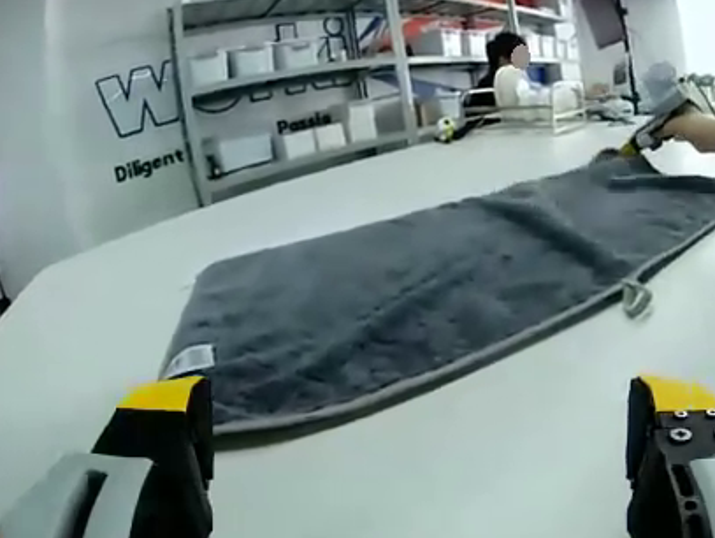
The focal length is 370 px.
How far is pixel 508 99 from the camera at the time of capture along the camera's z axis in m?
1.141

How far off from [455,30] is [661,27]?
167.66 inches

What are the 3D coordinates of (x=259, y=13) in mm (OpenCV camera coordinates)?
(-792, -1785, 2161)

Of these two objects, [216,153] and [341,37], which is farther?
[341,37]

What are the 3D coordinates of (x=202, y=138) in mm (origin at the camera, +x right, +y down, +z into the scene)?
(-1129, -880, 2373)

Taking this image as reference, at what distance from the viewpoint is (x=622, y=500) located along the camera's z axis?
0.107m

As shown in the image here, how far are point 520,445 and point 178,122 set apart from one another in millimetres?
2734

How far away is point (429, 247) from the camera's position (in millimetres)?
398

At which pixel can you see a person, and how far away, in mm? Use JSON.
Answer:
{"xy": [513, 76], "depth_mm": 1125}

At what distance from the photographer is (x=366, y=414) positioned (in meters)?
0.209

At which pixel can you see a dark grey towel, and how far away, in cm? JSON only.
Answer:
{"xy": [427, 283], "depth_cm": 32.0}

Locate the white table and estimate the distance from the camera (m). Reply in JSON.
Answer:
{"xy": [427, 503], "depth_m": 0.144}

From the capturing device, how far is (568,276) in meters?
0.271

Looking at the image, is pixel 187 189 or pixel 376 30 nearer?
pixel 187 189

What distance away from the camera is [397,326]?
27.2cm

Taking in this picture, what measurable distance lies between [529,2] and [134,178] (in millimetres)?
5202

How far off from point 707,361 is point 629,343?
0.188 feet

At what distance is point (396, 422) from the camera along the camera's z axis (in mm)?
198

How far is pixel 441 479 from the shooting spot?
6.12 inches

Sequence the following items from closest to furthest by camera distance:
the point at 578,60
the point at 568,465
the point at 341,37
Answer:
1. the point at 568,465
2. the point at 341,37
3. the point at 578,60
